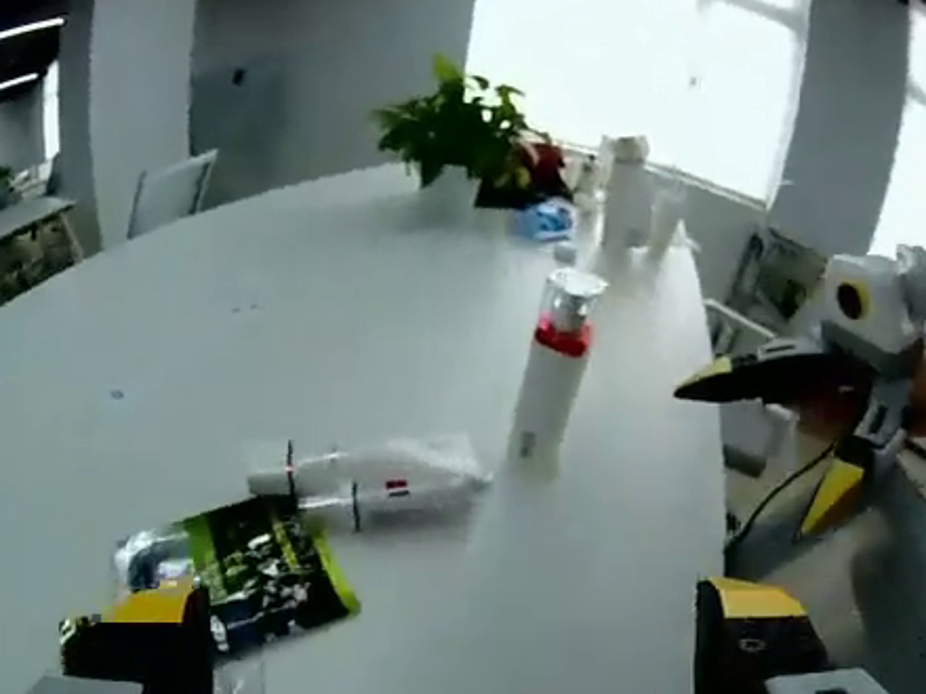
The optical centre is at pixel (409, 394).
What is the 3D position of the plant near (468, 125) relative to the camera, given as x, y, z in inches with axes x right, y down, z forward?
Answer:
2.4, -23.3, 32.8
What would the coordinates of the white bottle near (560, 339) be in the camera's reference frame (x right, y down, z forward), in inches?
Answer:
3.2, -1.6, 11.4
